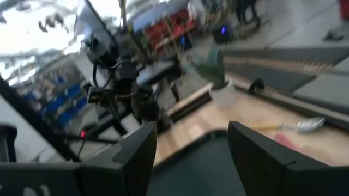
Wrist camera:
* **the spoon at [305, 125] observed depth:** 0.43 meters
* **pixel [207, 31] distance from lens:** 5.44 meters
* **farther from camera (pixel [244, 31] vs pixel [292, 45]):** pixel [244, 31]
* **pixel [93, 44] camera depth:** 0.48 meters
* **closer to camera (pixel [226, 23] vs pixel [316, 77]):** pixel [316, 77]
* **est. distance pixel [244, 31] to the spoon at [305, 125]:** 6.11 meters
